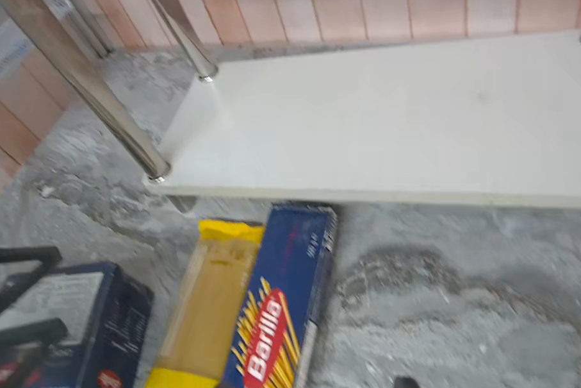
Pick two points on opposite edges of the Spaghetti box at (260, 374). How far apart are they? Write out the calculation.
Physical span ≈ 7.0 cm
Opposite edges: (226, 368), (305, 384)
Span in pixels = √((305 - 226)² + (384 - 368)²) = 81 px
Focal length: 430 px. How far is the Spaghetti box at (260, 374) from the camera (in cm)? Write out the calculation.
Distance from the camera = focal length × physical span / span in pixels = 430 × 7.0 / 81 = 37.2 cm
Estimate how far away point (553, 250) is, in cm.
38.5
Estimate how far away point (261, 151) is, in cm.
47.3
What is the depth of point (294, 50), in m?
0.697
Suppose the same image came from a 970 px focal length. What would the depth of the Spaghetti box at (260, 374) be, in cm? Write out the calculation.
Distance from the camera = focal length × physical span / span in pixels = 970 × 7.0 / 81 = 83.8 cm
